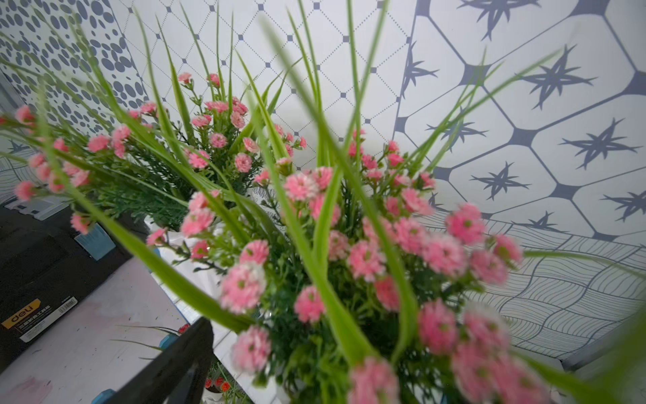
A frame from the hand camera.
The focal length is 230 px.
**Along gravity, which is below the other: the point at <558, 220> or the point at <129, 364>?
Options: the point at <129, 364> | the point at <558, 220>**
the point at <129, 364>

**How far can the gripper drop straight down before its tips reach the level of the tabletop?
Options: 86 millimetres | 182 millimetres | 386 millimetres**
386 millimetres

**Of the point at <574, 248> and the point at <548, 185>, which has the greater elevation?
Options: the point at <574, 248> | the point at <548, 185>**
the point at <548, 185>

